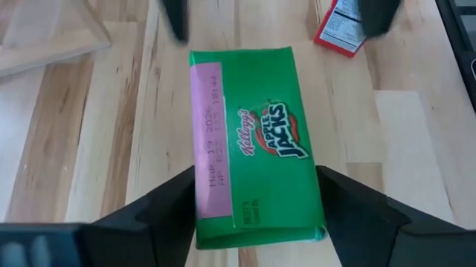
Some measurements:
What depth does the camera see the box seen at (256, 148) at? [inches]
3.2
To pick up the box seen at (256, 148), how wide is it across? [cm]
4.0
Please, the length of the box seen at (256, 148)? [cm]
6.9
